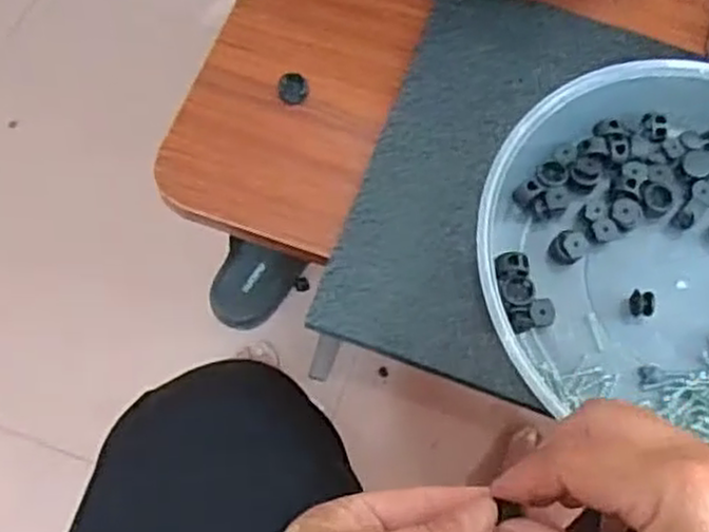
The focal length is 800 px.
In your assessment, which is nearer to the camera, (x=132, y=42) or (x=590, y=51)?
(x=590, y=51)

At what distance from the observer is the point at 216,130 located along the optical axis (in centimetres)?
47.2

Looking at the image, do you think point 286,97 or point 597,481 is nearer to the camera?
point 597,481

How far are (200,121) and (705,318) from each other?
0.993ft

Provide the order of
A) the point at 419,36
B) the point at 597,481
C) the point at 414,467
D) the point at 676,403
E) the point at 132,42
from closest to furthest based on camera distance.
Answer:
the point at 597,481 < the point at 676,403 < the point at 419,36 < the point at 414,467 < the point at 132,42

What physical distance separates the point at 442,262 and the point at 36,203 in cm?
97.5

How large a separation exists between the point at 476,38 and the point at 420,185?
115 millimetres

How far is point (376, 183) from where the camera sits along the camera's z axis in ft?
1.48

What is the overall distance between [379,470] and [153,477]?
529mm

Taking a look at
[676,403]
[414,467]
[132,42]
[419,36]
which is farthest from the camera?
[132,42]

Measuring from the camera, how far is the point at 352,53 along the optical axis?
502mm

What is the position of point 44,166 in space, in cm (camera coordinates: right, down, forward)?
(-48.5, -15.7, 126.2)

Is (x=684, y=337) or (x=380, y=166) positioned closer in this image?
(x=684, y=337)

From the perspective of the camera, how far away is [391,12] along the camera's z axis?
518mm

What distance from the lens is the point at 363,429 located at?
36.81 inches

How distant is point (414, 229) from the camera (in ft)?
1.43

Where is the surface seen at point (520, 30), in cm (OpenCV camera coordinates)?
(10.5, -14.9, 50.4)

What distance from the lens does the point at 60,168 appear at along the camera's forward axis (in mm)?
1287

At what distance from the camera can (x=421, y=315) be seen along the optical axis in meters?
0.41

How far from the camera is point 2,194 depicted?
47.54 inches

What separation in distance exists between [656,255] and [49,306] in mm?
989

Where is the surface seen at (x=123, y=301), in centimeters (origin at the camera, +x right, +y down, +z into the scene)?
(-36.9, 5.6, 129.4)

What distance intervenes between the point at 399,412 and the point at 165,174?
1.775ft
